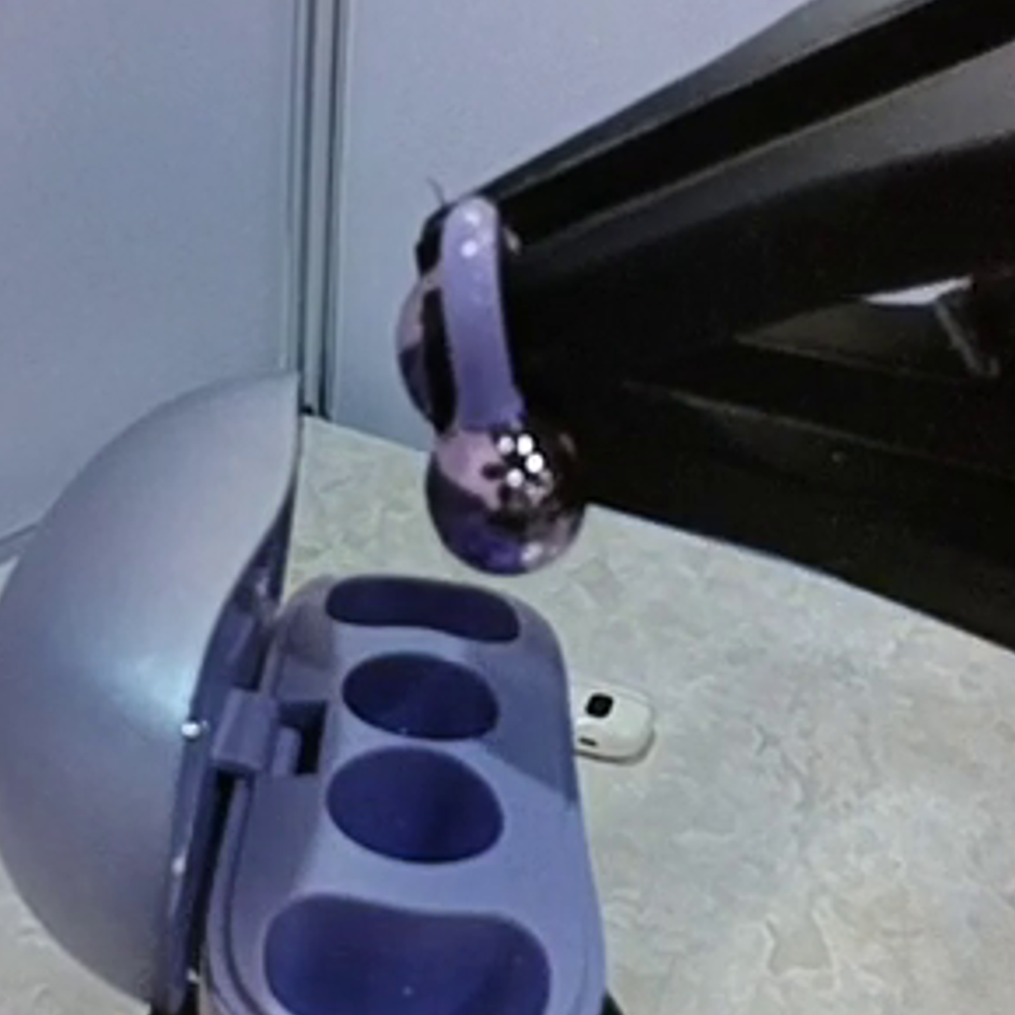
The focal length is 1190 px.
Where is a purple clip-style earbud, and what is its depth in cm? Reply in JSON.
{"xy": [502, 470], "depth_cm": 8.9}
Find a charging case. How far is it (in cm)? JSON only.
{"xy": [292, 813], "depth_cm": 8.1}
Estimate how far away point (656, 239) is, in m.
0.084
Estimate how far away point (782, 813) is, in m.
0.537
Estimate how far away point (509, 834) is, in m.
0.082
